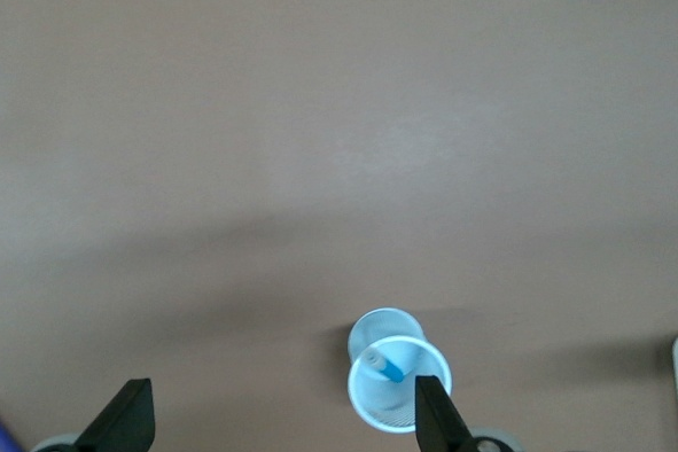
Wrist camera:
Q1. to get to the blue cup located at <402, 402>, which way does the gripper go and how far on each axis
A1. right 0.100 m; down 0.147 m; forward 0.254 m

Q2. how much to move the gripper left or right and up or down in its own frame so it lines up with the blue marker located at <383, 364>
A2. right 0.089 m; down 0.128 m

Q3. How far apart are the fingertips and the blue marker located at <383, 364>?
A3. 0.336 m

